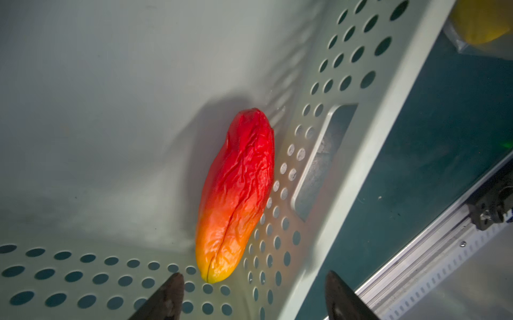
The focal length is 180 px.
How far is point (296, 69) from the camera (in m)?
0.14
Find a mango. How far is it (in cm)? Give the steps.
Position in the image: (236, 194)
Edge pixels: (205, 280), (263, 113)
Size in the image = √((263 − 205)² + (280 − 113)²) = 177 px
Actual size ≈ 12.2 cm
Depth = focal length × actual size ÷ size in the image = 180 × 12.2 ÷ 177 = 12.4 cm
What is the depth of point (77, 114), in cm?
11.8
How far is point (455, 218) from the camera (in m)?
0.27
